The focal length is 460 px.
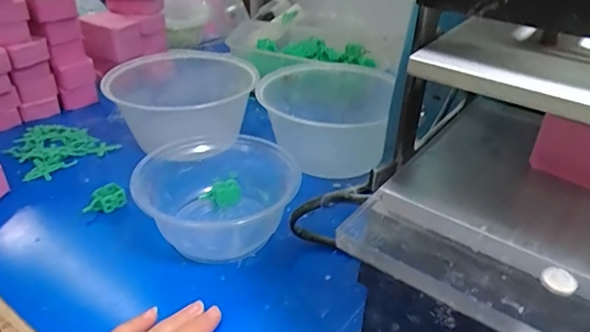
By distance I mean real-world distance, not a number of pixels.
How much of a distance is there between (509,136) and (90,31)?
1.777 ft

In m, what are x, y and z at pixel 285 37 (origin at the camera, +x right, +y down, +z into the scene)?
(-0.016, -0.213, 0.761)

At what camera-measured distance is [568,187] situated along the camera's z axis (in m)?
0.215

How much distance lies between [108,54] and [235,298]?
0.439 metres

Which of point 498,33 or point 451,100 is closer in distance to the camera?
point 498,33

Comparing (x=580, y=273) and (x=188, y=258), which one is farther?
(x=188, y=258)

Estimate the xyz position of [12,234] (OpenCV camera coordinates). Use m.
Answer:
(-0.252, 0.061, 0.415)

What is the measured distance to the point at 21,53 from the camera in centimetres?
51.9

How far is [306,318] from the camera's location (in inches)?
13.20

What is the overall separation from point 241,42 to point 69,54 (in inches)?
10.22

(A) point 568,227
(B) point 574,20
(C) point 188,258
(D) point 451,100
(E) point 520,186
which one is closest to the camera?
(B) point 574,20

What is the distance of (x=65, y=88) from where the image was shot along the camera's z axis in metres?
0.595

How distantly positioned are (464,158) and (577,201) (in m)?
0.055

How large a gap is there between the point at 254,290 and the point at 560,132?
0.242 m

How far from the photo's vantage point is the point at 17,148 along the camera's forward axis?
20.06 inches

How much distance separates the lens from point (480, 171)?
230 mm

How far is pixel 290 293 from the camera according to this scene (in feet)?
1.156

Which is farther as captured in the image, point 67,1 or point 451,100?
point 67,1

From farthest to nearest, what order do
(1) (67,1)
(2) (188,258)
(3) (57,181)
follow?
1. (1) (67,1)
2. (3) (57,181)
3. (2) (188,258)

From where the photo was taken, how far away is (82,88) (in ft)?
1.940

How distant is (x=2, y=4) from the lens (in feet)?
1.674

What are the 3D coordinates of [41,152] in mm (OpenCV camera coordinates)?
(-277, -14, 505)

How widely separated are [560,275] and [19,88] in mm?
577
